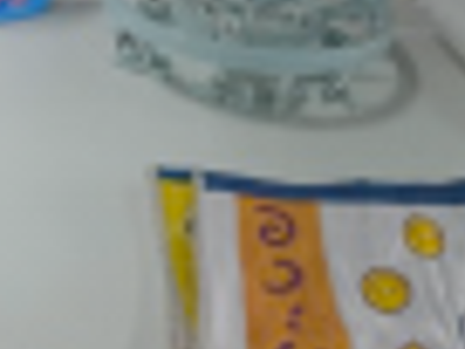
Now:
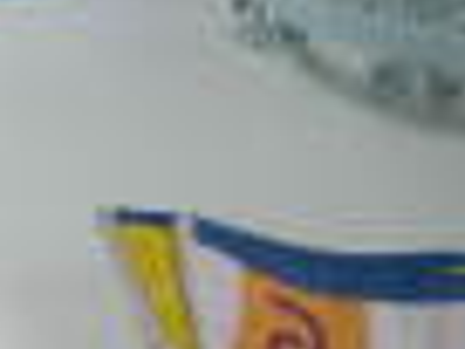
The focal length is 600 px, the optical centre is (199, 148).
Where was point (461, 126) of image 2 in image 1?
[279, 119]
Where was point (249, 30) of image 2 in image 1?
[127, 59]
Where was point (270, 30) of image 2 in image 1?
[142, 57]
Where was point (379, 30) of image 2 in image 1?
[222, 51]
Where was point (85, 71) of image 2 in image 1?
[12, 84]
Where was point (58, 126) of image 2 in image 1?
out of view
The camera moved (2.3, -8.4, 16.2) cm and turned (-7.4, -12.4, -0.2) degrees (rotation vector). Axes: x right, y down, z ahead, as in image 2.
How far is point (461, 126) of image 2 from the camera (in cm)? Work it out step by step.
Same point in image 1: (279, 119)
Lens distortion: too large to triangulate
Depth ≈ 37.0 cm
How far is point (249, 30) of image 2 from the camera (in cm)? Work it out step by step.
Same point in image 1: (127, 59)
Lens distortion: small
Corrected for the turn = (127, 59) rotated by (7.4, 12.4, 0.2) degrees = (258, -22)
Parallax in y = -22 - 30 = -52 px
Pixels from centre = -22 - 148 = -170 px
Depth = (focal length * move down - pixels from centre * move ahead) / parallax = (600 * (-8.4) - (-170) * 16.2) / (-52) = (-5040 - (-2754)) / (-52) = -2286 / (-52) = 44.0 cm
